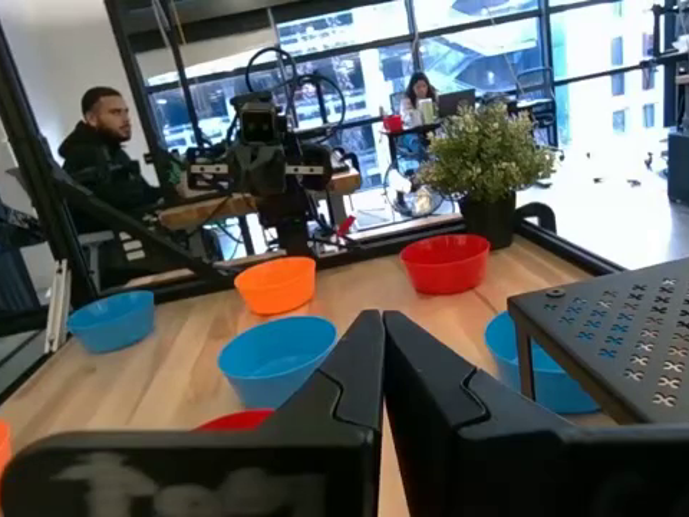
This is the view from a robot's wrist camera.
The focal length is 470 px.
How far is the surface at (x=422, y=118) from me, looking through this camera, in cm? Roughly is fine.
418
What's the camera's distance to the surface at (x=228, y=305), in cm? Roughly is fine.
71
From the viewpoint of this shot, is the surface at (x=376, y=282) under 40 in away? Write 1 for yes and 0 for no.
1
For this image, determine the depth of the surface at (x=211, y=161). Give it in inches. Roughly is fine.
24
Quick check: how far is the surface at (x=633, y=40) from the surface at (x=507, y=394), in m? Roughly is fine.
5.09
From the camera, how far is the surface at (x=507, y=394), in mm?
66
